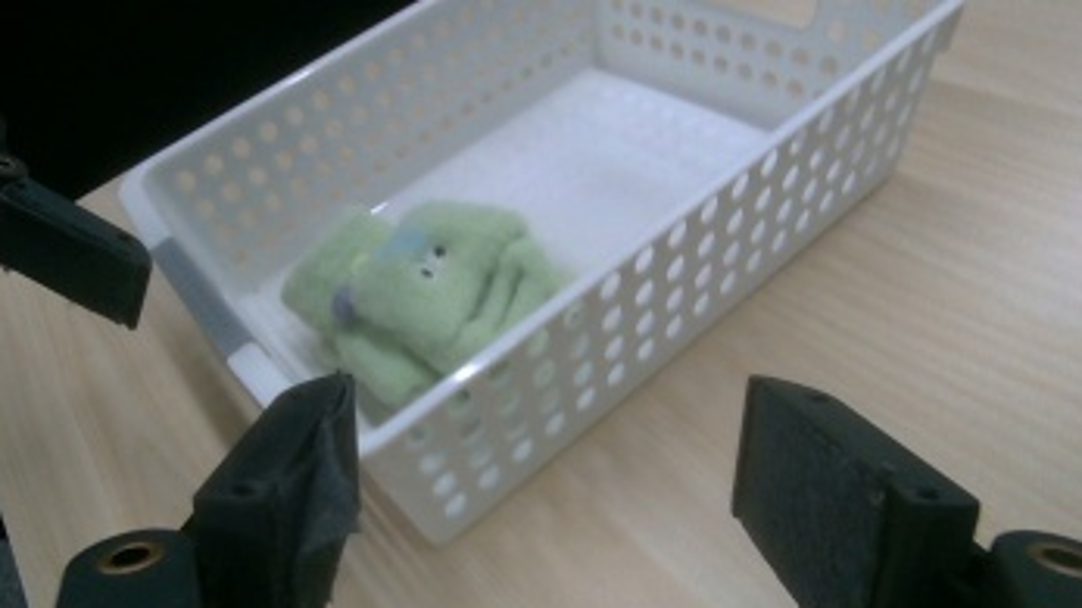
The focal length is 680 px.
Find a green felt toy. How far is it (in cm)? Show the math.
Pixel: (406, 288)
Edge pixels: (329, 346), (509, 213)
Size in the image = sqrt((509 - 329)^2 + (346 - 213)^2) = 224 px
True size: about 9.2 cm
Distance = focal length * true size / size in the image = 680 * 9.2 / 224 = 27.9 cm
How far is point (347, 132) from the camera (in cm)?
34.6
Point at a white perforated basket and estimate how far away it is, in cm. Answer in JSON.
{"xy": [681, 129], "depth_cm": 35.9}
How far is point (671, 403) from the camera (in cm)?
25.8
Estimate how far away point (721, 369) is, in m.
0.26
